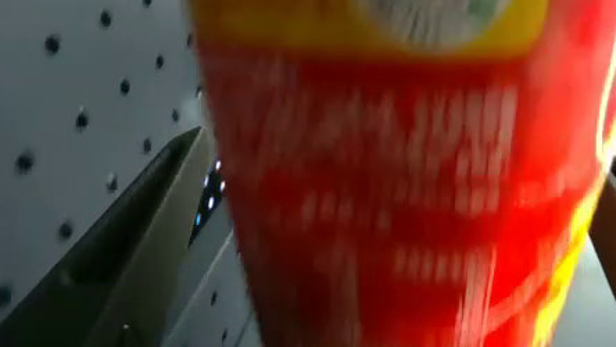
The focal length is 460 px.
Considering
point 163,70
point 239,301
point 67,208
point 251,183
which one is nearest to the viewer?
point 251,183

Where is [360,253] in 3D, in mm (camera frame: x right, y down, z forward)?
(7, 11, 60)

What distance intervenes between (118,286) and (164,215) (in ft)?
0.072

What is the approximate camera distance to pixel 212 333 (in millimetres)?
209

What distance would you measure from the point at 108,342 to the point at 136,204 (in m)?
0.029

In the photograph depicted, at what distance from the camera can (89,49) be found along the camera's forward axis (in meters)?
0.157

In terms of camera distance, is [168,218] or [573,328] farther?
[573,328]

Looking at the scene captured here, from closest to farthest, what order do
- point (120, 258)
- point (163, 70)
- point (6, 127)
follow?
1. point (120, 258)
2. point (6, 127)
3. point (163, 70)

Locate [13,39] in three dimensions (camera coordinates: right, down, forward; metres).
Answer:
(-0.079, -0.036, 0.132)

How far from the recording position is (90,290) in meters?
0.079

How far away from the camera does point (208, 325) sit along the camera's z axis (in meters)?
0.206

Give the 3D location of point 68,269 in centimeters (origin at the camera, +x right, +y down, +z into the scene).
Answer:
(-4.0, 1.6, 8.3)

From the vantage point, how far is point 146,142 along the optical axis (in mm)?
192

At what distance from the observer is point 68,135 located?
0.501 feet

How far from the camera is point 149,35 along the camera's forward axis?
18.4cm

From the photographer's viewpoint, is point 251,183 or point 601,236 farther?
point 601,236

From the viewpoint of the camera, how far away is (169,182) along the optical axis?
0.343 ft

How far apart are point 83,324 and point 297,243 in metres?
0.036

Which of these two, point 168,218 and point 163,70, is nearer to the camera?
point 168,218

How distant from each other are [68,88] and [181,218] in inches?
2.85

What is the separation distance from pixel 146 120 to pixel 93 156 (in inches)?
1.21

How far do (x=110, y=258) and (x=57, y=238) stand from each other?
76mm

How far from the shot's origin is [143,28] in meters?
0.181
